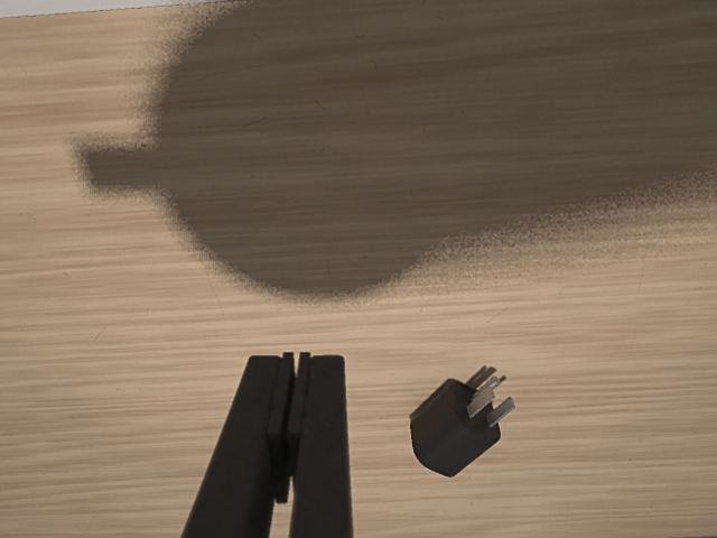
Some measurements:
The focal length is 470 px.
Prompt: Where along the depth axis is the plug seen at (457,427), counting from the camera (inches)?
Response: I'd estimate 8.9 inches.

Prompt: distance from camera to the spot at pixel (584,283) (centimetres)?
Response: I'd say 21.6 centimetres.

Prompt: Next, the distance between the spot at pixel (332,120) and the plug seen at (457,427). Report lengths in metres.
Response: It comes to 0.151 metres.

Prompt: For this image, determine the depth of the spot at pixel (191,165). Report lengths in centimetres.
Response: Around 18.6 centimetres.

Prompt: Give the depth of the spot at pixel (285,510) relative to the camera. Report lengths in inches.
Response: The depth is 12.4 inches.

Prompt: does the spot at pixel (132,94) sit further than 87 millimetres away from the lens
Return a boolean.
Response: true

